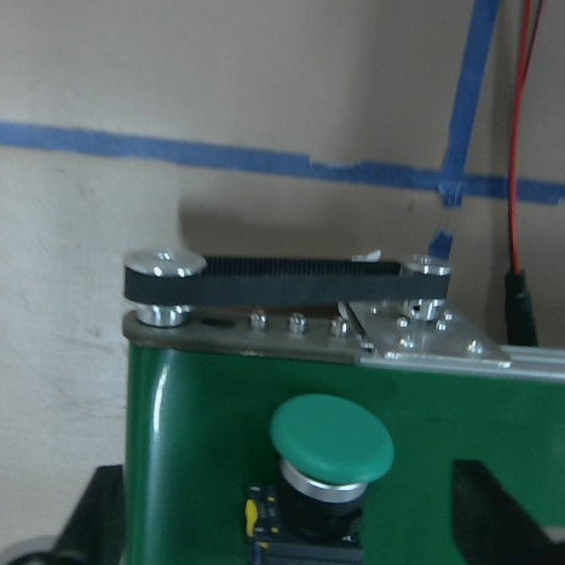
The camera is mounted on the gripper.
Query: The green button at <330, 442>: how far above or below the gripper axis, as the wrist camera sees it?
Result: Roughly 2 millimetres up.
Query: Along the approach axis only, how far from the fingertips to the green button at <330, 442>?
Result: Roughly 20 millimetres ahead of the tips.
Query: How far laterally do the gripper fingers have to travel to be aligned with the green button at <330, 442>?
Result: About 17 millimetres right, I think.
